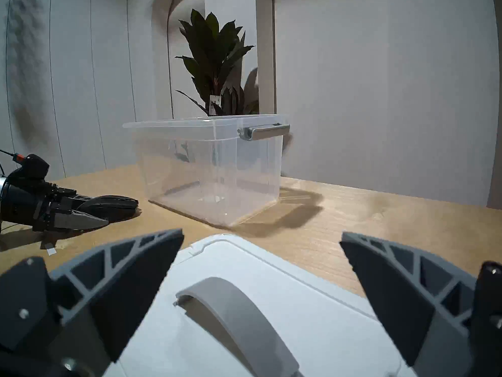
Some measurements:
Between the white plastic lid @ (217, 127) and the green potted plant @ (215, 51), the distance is 1.317 meters.
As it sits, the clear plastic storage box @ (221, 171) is 0.153 meters tall.
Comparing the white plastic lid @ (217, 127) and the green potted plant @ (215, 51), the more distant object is the green potted plant.
